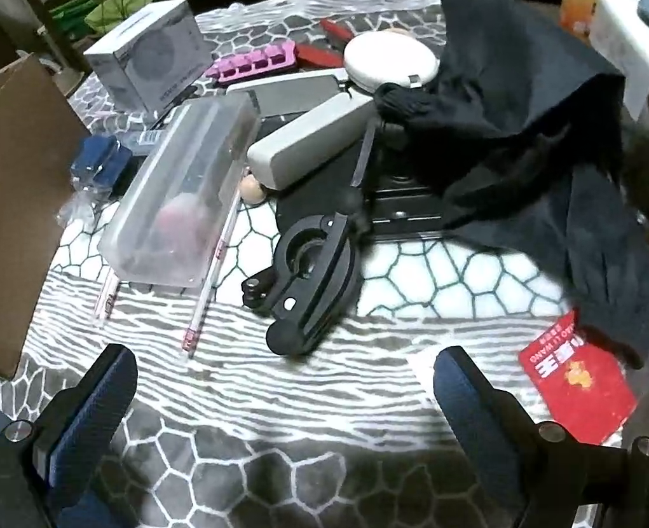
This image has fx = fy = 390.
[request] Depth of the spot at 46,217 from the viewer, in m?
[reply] about 0.315 metres
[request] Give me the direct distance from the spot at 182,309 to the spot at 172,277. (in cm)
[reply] about 2.8 centimetres
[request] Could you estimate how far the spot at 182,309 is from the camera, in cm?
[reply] about 27.4 centimetres
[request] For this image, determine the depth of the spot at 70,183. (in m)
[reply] about 0.346 metres
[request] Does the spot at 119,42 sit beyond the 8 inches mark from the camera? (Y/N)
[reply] Y
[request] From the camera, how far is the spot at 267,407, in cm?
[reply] about 23.1 centimetres
